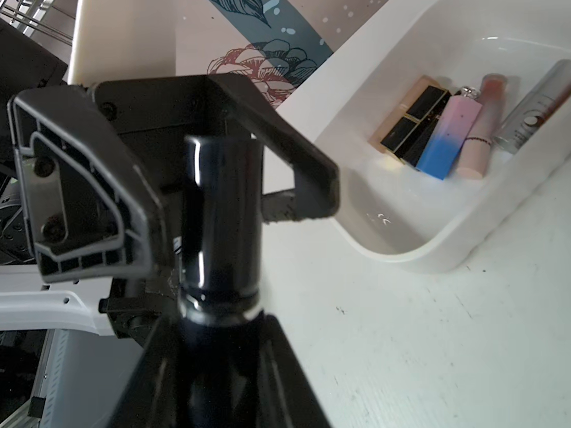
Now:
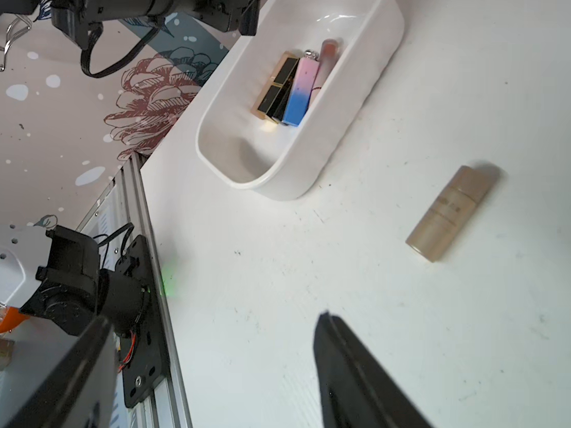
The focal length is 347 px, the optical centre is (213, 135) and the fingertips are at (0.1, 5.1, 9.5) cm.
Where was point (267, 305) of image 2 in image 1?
[381, 394]
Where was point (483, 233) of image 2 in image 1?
out of view
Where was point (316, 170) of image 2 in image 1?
[468, 249]
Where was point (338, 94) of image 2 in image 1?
[524, 169]
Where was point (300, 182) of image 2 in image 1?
[445, 259]
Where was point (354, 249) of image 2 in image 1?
[522, 373]
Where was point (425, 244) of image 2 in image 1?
out of view
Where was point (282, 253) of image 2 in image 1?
[406, 335]
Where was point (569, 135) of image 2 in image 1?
out of view
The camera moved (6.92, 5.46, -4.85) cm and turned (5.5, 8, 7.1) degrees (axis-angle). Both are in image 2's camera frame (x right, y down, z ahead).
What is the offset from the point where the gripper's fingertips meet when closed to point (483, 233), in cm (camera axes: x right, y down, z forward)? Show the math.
Match in image 1: out of view, so can't triangulate
Estimated depth: about 22.6 cm
Right of the camera: about 17.6 cm
Down from the camera: about 6.0 cm
From the fingertips = (right, down, depth) - fingertips = (17.6, 6.0, 22.6) - (0.1, 5.1, 9.5) = (17.5, 0.9, 13.1) cm
Between the fingers? no
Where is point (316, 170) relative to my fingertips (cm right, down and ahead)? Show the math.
Match in image 1: (468, 249)
Lens distortion: small
Without the rotation = (468, 249) rotated by (-5.5, -8, -7.1) degrees = (419, 247)
Parallax in x = 419 - 316 = 103 px
Pixels from centre = 419 - 213 = 206 px
Depth = (focal length * move right - pixels from centre * move ahead) / parallax = (347 * 6.92 - 206 * (-4.85)) / 103 = (2401.24 - (-999.1)) / 103 = 3400.34 / 103 = 33.0 cm
Right of the camera = (x - centre x) * depth / focal length = (316 - 213) * 33.0 / 347 = 9.8 cm
Down from the camera = (y - centre y) * depth / focal length = (170 - 135) * 33.0 / 347 = 3.3 cm
From the fingertips = (right, down, depth) - fingertips = (9.8, 3.3, 33.0) - (0.1, 5.1, 9.5) = (9.7, -1.8, 23.5) cm
Between the fingers? no
